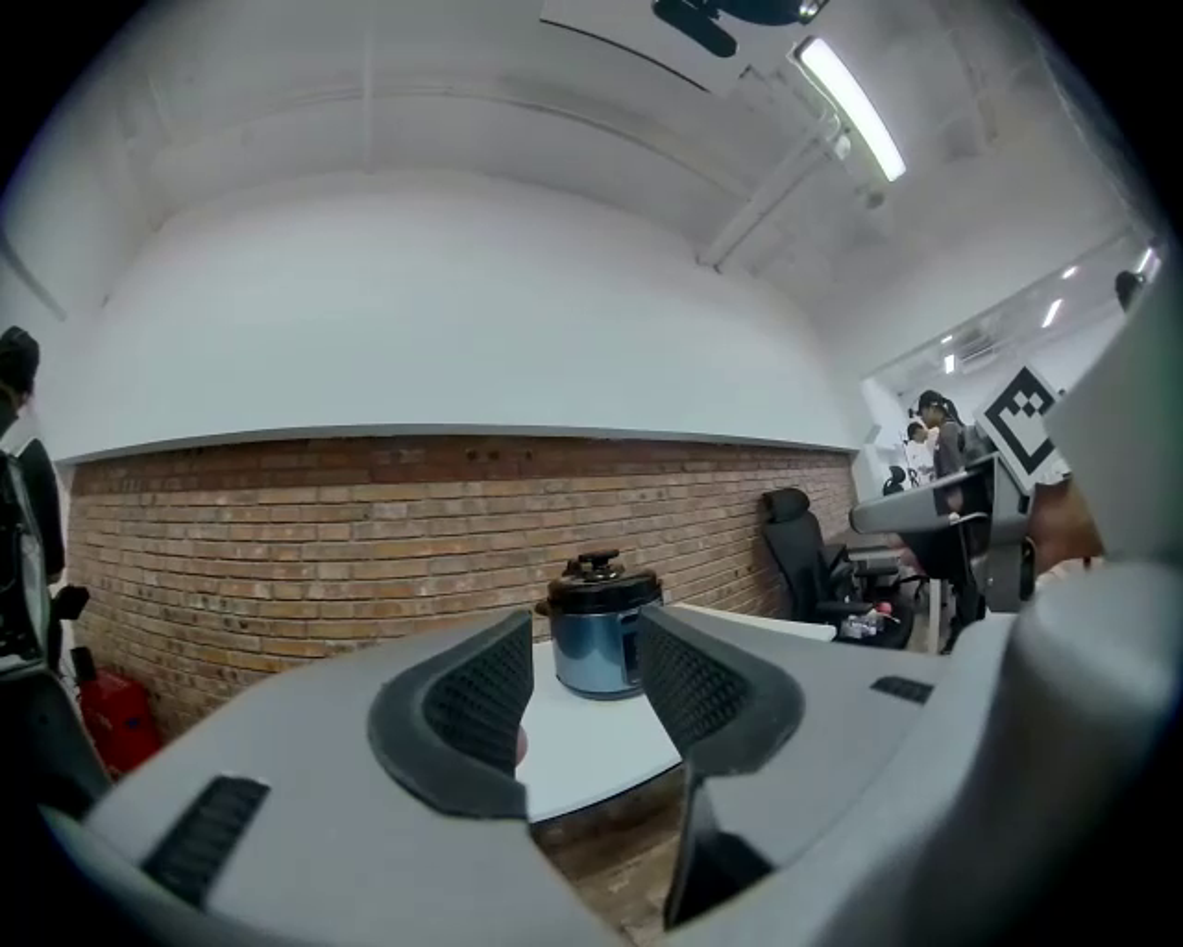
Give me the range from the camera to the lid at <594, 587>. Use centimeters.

Looks like 49.0 centimeters.

